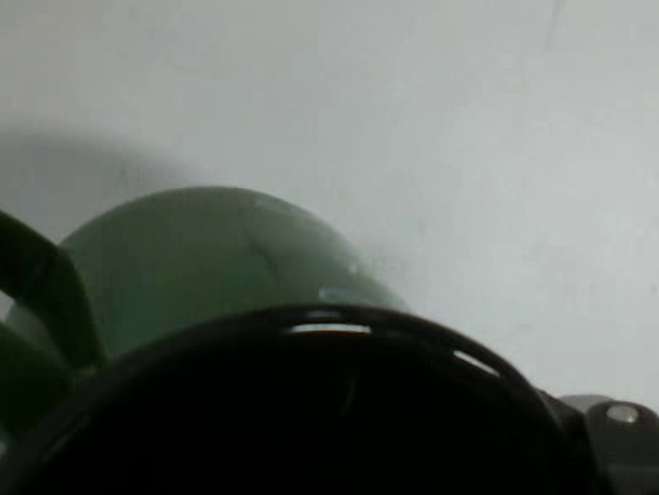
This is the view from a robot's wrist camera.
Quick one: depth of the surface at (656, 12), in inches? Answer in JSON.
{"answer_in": 11.4}
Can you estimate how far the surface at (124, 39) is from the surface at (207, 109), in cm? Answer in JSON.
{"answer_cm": 2.8}
